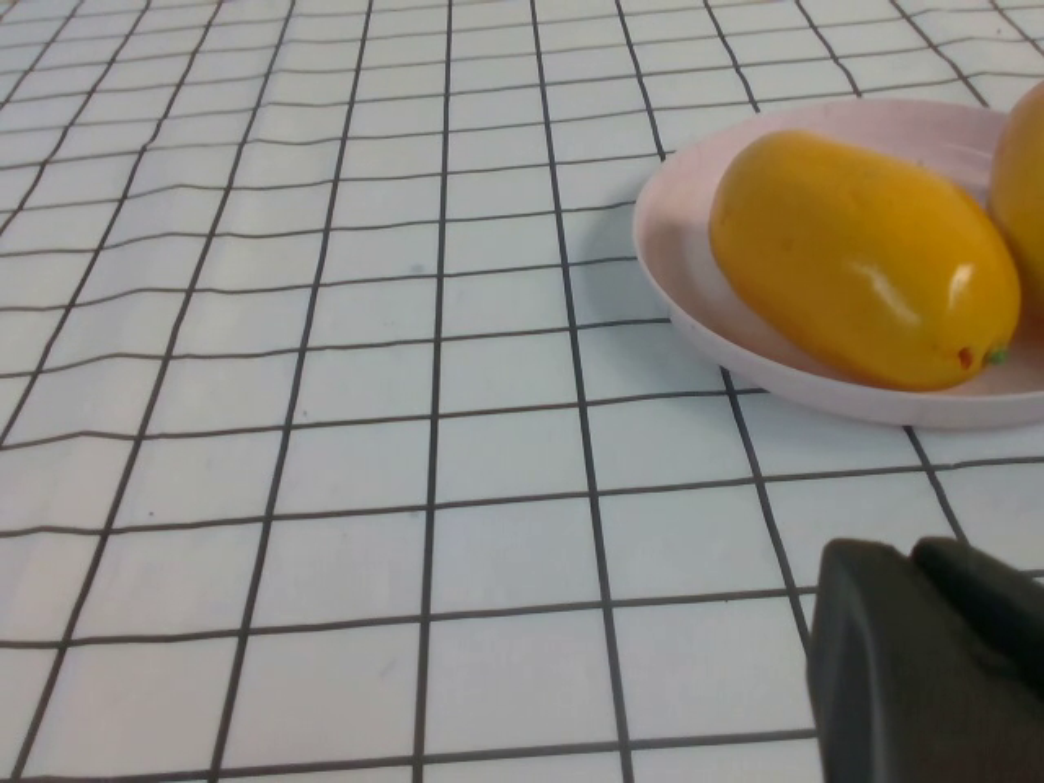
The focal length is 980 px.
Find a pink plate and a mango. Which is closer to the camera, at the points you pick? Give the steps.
Pink plate: pixel (951, 139), depth ≈ 39.9 cm
Mango: pixel (878, 268), depth ≈ 28.1 cm
Compare the depths: 28.1 < 39.9
Answer: mango
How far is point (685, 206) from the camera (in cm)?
38.8
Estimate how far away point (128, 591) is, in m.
0.28
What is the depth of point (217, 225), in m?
0.43
